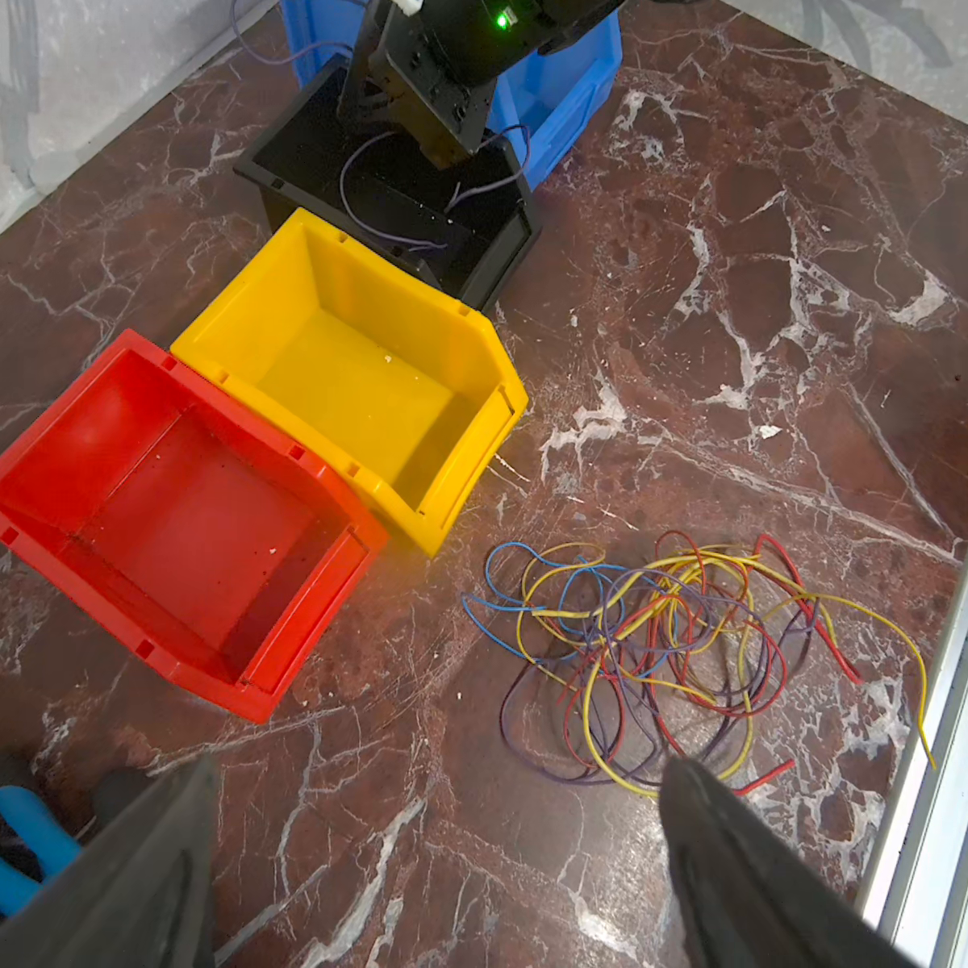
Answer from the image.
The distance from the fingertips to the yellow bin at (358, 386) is 31.8cm.
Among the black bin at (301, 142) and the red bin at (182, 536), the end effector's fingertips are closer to the red bin.
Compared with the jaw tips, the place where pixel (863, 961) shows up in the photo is lower.
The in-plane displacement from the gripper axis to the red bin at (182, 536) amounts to 16.1cm left and 9.9cm down.
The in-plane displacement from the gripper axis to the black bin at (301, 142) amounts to 9.4cm left and 11.5cm up.
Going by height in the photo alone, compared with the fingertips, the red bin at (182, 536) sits higher.
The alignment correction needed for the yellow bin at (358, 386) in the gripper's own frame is 5.4cm left and 3.1cm down.
